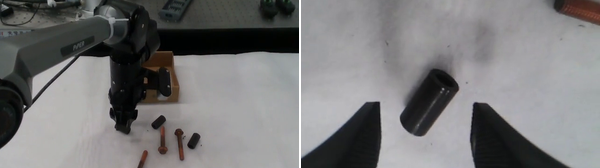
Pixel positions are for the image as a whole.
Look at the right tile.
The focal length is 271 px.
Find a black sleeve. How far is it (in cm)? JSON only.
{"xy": [429, 102], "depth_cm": 14.3}
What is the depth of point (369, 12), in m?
0.138
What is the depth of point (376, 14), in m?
0.138
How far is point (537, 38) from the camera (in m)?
0.142
